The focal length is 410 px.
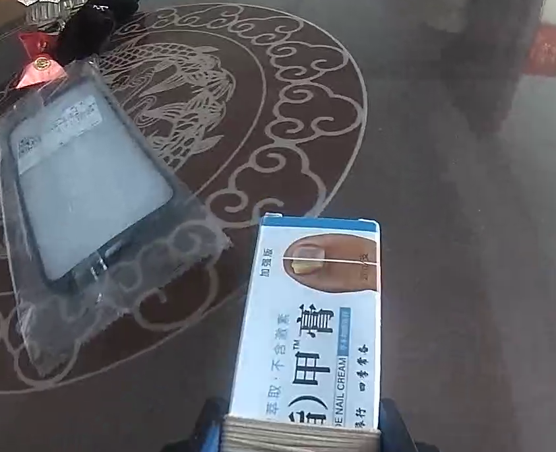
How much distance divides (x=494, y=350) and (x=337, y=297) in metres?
0.07

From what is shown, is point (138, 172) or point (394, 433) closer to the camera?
point (394, 433)

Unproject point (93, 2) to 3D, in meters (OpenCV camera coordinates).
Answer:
(-0.164, -0.212, 0.310)

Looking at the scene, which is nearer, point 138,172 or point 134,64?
point 138,172

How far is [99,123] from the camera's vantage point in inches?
8.85

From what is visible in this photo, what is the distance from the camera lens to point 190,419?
13.7cm

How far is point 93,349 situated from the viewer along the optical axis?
0.513ft

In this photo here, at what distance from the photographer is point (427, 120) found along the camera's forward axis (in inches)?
8.70

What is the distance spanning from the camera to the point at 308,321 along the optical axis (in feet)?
0.39

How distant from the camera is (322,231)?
0.454 feet

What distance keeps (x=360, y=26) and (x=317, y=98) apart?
104mm

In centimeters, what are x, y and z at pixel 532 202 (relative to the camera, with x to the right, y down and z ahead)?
(12.8, -1.8, 18.3)

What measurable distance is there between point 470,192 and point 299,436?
14.7 centimetres

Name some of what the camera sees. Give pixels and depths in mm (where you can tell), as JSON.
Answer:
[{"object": "clear plastic bag", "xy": [86, 190]}, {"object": "white-and-blue nail cream box", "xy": [310, 315], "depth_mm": 120}]

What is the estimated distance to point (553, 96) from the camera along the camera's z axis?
0.24 m

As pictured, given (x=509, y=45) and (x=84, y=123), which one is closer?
(x=84, y=123)

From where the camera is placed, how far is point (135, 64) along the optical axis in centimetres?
28.9

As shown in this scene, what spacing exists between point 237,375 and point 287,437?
23mm
